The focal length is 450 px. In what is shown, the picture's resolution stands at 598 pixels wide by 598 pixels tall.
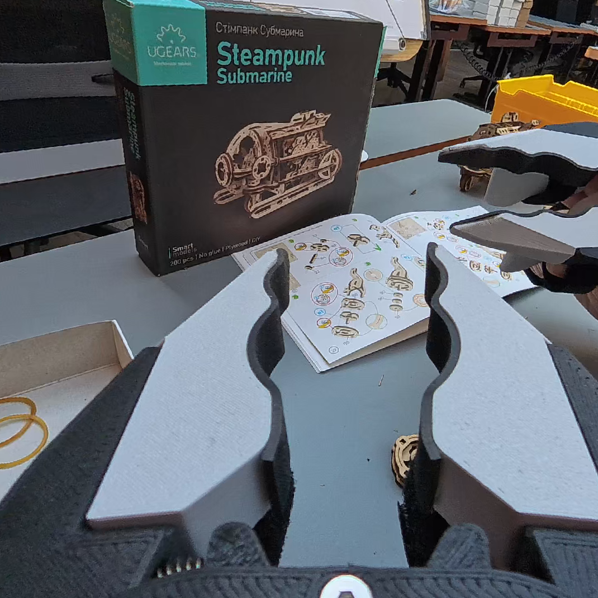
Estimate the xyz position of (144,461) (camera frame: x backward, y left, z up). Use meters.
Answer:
(-0.075, 0.023, -0.025)

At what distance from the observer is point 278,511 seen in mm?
213

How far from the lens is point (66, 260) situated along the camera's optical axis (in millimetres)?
349

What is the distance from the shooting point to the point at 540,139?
23.8cm

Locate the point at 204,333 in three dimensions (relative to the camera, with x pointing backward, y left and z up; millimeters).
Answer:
(-101, 19, -7)

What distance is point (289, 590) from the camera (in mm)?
53

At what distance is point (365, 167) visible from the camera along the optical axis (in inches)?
21.79

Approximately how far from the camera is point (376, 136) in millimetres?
646

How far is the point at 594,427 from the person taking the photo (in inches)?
2.72

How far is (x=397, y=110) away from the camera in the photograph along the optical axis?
77.2cm

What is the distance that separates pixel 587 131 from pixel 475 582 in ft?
0.93

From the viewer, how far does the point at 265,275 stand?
0.395 ft

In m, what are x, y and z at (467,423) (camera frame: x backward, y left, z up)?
(-0.073, -0.029, -0.021)
